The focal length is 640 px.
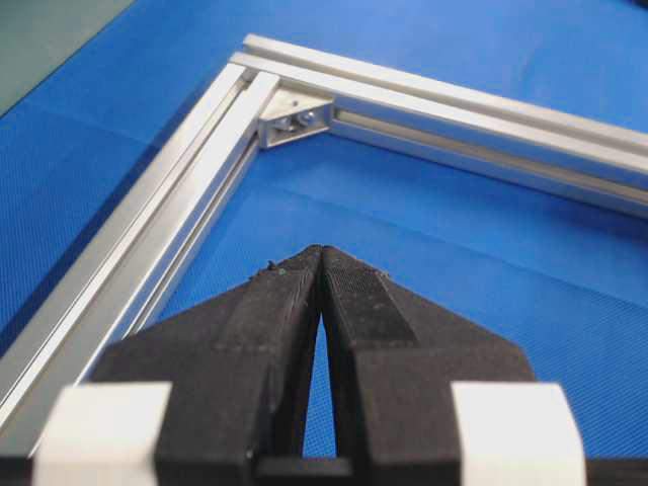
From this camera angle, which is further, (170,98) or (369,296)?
(170,98)

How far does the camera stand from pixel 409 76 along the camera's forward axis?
1.083ft

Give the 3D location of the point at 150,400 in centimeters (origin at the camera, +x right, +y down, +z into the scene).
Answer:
(-1.7, 1.7, 6.7)

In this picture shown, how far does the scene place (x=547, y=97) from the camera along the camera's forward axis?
372 millimetres

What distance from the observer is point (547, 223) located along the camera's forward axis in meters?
0.307

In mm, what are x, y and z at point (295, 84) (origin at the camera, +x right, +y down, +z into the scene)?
(-9, -78, 324)

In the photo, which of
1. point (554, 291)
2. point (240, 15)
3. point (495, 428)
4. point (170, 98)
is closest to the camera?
point (495, 428)

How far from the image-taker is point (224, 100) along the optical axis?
0.315m

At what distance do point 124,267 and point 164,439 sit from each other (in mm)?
192

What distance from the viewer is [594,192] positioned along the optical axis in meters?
0.309

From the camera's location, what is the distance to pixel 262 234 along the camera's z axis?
28.9cm

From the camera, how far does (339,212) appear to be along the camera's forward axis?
0.990 feet

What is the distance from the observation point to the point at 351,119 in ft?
1.083

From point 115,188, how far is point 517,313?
0.189 m

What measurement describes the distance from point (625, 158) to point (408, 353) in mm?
267

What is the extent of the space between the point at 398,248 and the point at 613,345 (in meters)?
0.098

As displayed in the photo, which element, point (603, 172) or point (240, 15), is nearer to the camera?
point (603, 172)

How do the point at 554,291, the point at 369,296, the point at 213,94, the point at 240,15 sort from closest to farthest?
1. the point at 369,296
2. the point at 554,291
3. the point at 213,94
4. the point at 240,15

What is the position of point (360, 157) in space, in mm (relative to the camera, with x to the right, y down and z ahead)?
(25, -42, 327)

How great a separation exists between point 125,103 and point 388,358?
0.994 feet

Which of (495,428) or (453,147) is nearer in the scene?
(495,428)

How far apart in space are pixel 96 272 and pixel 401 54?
0.237 m

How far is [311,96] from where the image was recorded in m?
0.324
